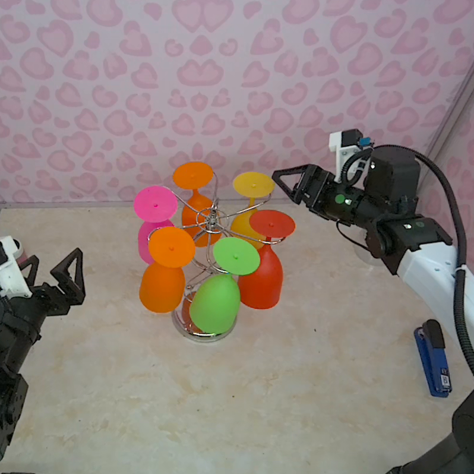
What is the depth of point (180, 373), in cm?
91.9
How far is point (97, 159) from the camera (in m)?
1.147
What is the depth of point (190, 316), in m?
0.788
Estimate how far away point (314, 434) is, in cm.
84.4
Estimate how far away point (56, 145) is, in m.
1.113
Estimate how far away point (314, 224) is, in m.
1.188
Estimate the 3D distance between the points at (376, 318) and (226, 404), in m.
0.396
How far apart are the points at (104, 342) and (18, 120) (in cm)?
55.9
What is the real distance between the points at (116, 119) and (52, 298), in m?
0.571
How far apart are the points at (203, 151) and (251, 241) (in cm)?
48.6
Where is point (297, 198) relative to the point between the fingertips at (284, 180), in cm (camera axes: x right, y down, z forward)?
0.0, 4.1, -8.6
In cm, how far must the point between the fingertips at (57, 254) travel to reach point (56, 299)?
10.4
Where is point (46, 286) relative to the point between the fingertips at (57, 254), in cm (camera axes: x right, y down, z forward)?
1.1, 4.2, -9.8
